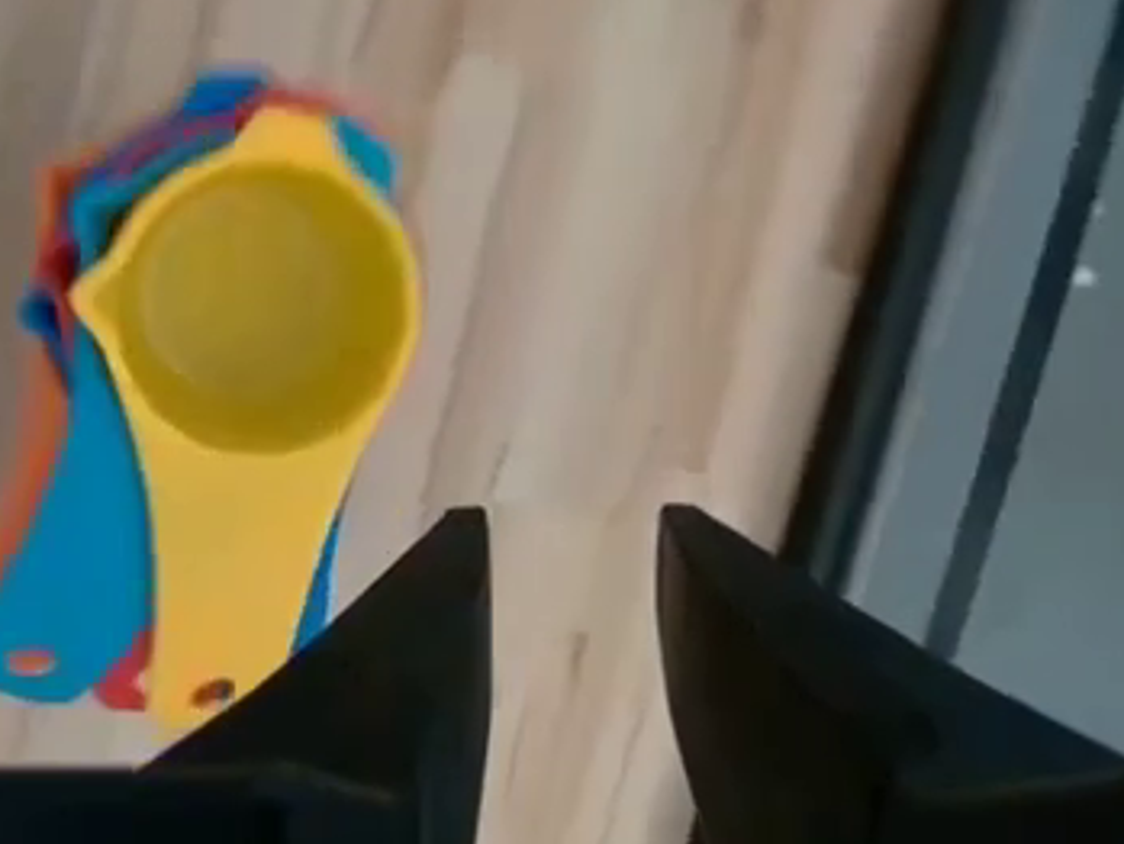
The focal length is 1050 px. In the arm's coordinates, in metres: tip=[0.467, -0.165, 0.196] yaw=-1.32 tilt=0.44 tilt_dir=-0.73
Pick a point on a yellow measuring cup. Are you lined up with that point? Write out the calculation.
Yellow measuring cup: pixel (246, 301)
Where the gripper would land: (314, 387)
Error right in the image ≈ -0.014 m
Error up in the image ≈ 0.019 m
Image right, in the arm's axes = (cos(yaw), sin(yaw)) = (cos(-1.32), sin(-1.32)) = (0.248, -0.969)
Image up, in the arm's axes = (-sin(yaw), cos(yaw)) = (0.969, 0.248)
Move = error right · image right + error up · image up = -0.014 · (0.248, -0.969) + 0.019 · (0.969, 0.248) = (0.015, 0.018) m
New position = tip + move = (0.467, -0.165) + (0.015, 0.018) = (0.482, -0.147) m
Length of the move = √(0.015² + 0.018²) = 0.023 m
Lined up (within 0.02 m)? 0.023 ≥ 0.02, so no
